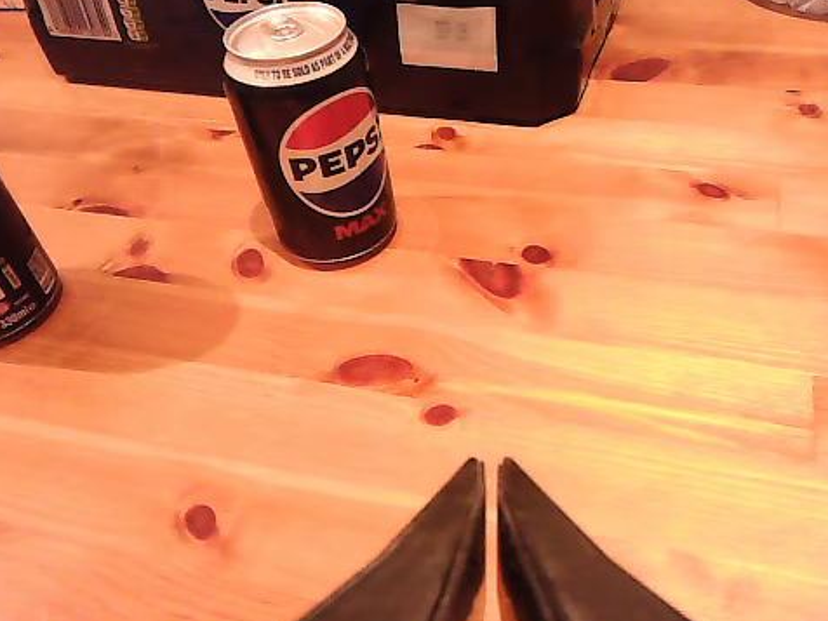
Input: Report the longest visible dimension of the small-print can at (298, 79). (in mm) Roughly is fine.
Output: 123
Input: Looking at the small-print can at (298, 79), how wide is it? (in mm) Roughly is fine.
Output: 62
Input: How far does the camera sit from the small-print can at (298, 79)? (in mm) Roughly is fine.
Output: 332
